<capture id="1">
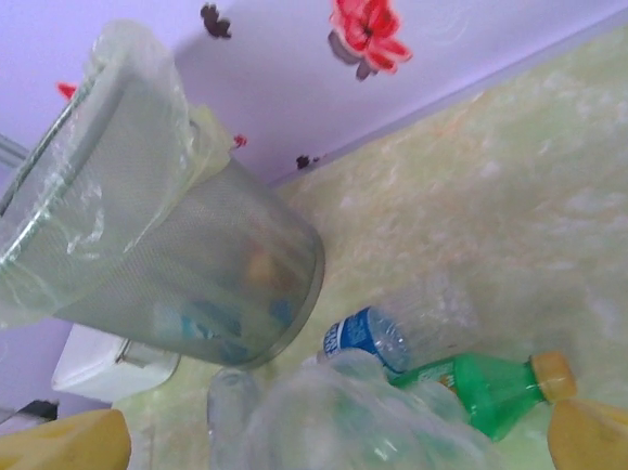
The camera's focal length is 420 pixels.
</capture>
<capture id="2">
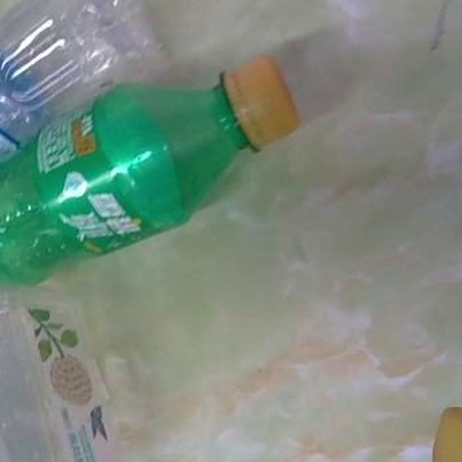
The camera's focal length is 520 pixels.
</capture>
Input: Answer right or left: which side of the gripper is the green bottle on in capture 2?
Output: Left.
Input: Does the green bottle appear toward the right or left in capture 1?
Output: Right.
